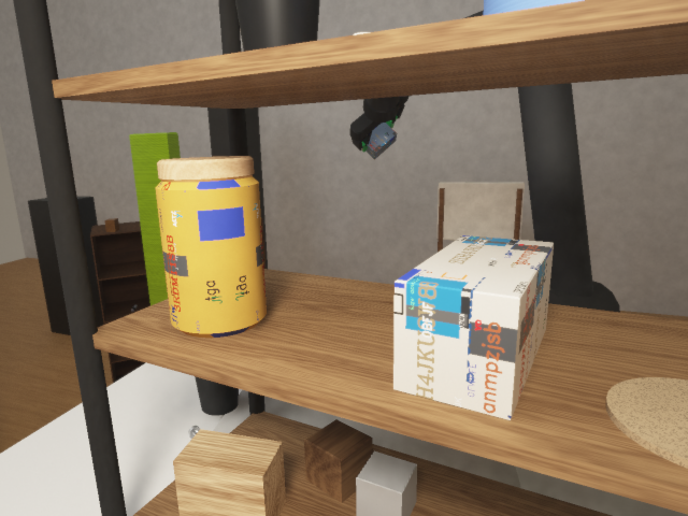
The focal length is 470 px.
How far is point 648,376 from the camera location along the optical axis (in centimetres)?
29.6

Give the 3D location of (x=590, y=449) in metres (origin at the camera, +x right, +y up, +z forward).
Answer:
(0.114, -0.089, 0.229)

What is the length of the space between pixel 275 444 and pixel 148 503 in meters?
0.143

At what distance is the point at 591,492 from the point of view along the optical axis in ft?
1.599

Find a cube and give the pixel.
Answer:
(386, 487)

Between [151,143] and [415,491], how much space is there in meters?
1.469

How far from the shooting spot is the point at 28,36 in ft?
0.994

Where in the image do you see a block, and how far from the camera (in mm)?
(230, 476), 395 mm

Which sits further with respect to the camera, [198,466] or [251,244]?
[198,466]

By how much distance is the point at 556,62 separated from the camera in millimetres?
258

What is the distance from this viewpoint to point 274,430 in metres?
0.559

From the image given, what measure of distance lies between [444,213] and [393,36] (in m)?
2.441

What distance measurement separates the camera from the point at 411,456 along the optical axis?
1.693 ft

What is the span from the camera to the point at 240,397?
2.142ft

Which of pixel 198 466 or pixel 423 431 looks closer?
pixel 423 431

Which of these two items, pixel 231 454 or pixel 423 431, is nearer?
pixel 423 431

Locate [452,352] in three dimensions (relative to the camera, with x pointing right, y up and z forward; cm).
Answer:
(5.7, -5.0, 25.7)

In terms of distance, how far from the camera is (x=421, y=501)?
0.453 m

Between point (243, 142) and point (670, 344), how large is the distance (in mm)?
419

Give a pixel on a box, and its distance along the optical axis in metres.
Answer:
[472,323], 0.248 metres
